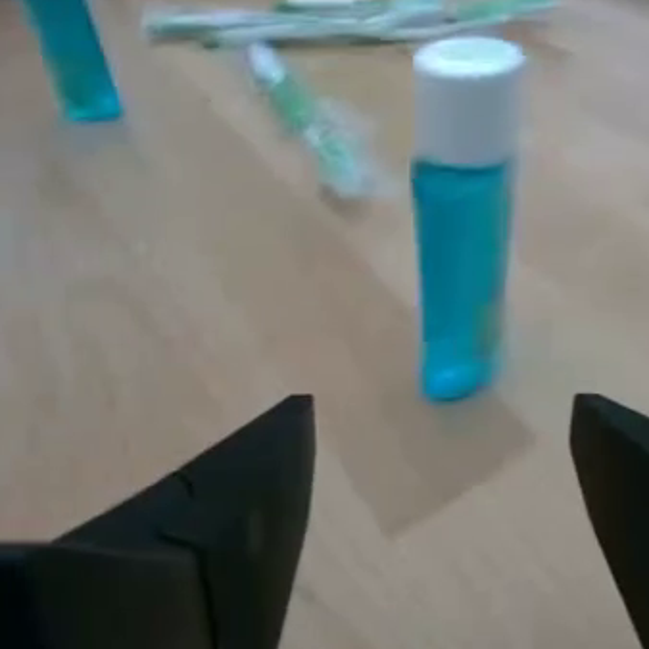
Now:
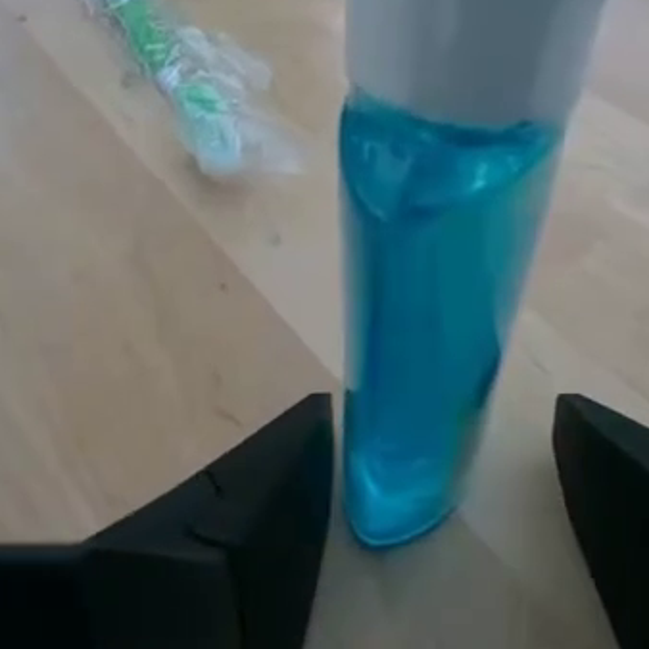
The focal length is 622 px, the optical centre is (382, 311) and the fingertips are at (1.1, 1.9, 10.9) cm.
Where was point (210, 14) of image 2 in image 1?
[334, 86]
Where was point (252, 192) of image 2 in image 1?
[369, 208]
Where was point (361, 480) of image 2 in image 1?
[428, 364]
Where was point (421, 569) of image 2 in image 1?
[466, 416]
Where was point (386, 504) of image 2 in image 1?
[441, 375]
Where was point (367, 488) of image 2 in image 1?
[431, 368]
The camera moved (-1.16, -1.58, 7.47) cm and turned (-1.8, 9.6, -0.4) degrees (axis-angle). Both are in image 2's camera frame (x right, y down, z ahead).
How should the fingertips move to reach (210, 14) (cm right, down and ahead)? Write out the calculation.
Match in image 1: (334, 86)
Lens distortion: small
Corrected for the turn = (334, 86) rotated by (1.8, -9.6, 0.4) degrees = (227, 56)
Disparity in y = 56 - 14 = 42 px
Pixels from centre = 56 - 311 = -255 px
Depth = (focal length * move down - pixels from centre * move ahead) / disparity = (622 * (-1.58) - (-255) * 7.47) / 42 = (-982.76 - (-1904.85)) / 42 = 922.09 / 42 = 22.0 cm
Right of the camera = (x - centre x) * depth / focal length = (210 - 382) * 22.0 / 622 = -6.1 cm
Down from the camera = (y - centre y) * depth / focal length = (14 - 311) * 22.0 / 622 = -10.5 cm
From the fingertips = (right, down, depth) - fingertips = (-6.1, -10.5, 22.0) - (1.1, 1.9, 10.9) = (-7.2, -12.4, 11.1) cm
Would the fingertips close on that exact spot? no
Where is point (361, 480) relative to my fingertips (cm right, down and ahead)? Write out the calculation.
Match in image 1: (428, 364)
Lens distortion: small
Corrected for the turn = (428, 364) rotated by (1.8, -9.6, 0.4) degrees = (323, 344)
Disparity in y = 344 - 480 = -136 px
Pixels from centre = 344 - 311 = 33 px
Depth = (focal length * move down - pixels from centre * move ahead) / disparity = (622 * (-1.58) - 33 * 7.47) / (-136) = (-982.76 - 246.51) / (-136) = -1229.27 / (-136) = 9.0 cm
Right of the camera = (x - centre x) * depth / focal length = (361 - 382) * 9.0 / 622 = -0.3 cm
Down from the camera = (y - centre y) * depth / focal length = (480 - 311) * 9.0 / 622 = 2.4 cm
From the fingertips = (right, down, depth) - fingertips = (-0.3, 2.4, 9.0) - (1.1, 1.9, 10.9) = (-1.4, 0.5, -1.9) cm
Would the fingertips close on that exact spot? yes
